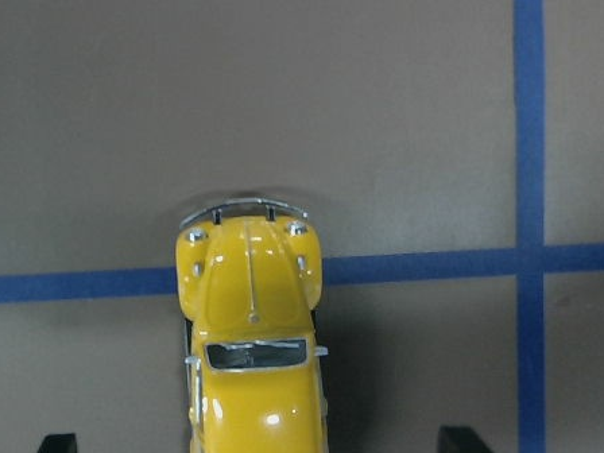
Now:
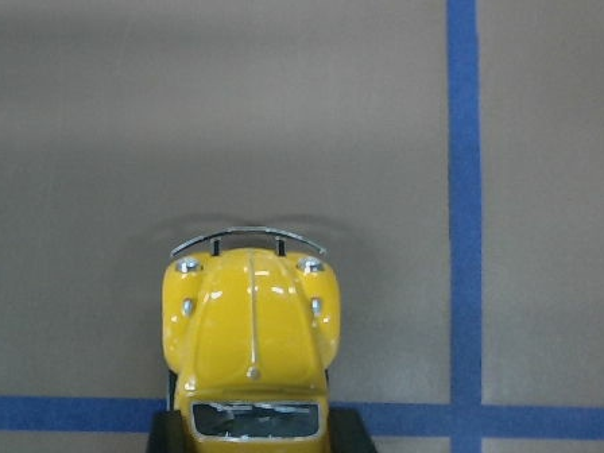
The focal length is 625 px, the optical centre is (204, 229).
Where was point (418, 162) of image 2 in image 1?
[486, 33]
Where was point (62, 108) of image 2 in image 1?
[158, 15]
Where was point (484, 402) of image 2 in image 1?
[547, 243]
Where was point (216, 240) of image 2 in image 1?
moved
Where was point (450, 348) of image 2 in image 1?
[516, 200]
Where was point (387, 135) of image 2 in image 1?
[456, 10]
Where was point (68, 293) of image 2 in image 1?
[180, 179]
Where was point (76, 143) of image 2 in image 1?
[173, 46]
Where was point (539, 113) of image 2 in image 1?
out of view
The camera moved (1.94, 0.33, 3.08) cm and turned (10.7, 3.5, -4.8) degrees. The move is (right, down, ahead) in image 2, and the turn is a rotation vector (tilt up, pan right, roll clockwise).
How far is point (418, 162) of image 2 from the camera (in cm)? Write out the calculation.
In image 1: (486, 33)
Lens distortion: small
With the camera's turn undone = (486, 33) rotated by (-10.7, -3.5, 4.8) degrees = (442, 180)
Parallax in x = 442 - 418 = 24 px
Pixels from centre = 442 - 204 = 238 px
Depth = (focal length × move right - pixels from centre × move ahead) / parallax = (625 × 1.94 - 238 × 3.08) / 24 = (1212.5 - 733.04) / 24 = 479.46 / 24 = 20.0 cm
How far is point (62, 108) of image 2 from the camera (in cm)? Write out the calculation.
In image 1: (158, 15)
Lens distortion: small
With the camera's turn undone = (158, 15) rotated by (-10.7, -3.5, 4.8) degrees = (135, 134)
Parallax in x = 135 - 62 = 73 px
Pixels from centre = 135 - 204 = -69 px
Depth = (focal length × move right - pixels from centre × move ahead) / parallax = (625 × 1.94 - (-69) × 3.08) / 73 = (1212.5 - (-212.52)) / 73 = 1425.02 / 73 = 19.5 cm
